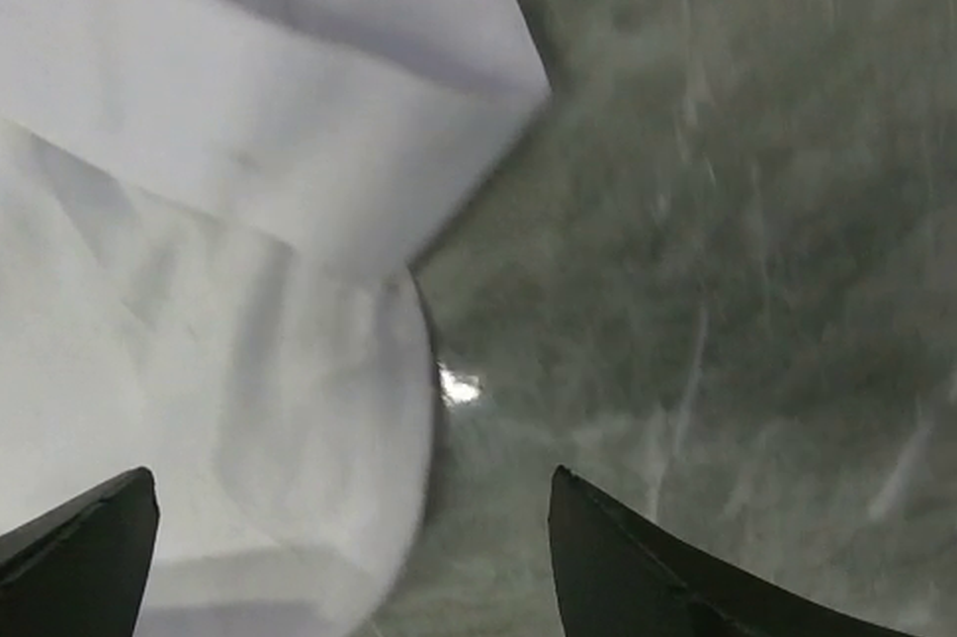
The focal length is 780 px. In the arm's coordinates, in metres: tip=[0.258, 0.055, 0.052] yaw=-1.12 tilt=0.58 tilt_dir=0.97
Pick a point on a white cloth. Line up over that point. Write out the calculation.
White cloth: pixel (86, 200)
Going straight down, the gripper lands at: (408, 413)
Error right in the picture ≈ -0.082 m
Error up in the picture ≈ 0.047 m
Picture right, in the arm's axes = (cos(yaw), sin(yaw)) = (cos(-1.12), sin(-1.12)) = (0.436, -0.900)
Picture up, in the arm's axes = (-sin(yaw), cos(yaw)) = (0.900, 0.436)
Move = error right × picture right + error up × picture up = -0.082 × (0.436, -0.900) + 0.047 × (0.900, 0.436) = (0.007, 0.094) m
Goal = tip + move = (0.258, 0.055) + (0.007, 0.094) = (0.265, 0.149) m
Distance to move = √(0.007² + 0.094²) = 0.094 m
Lined up before the move (within 0.02 m)? 0.094 ≥ 0.02, so no
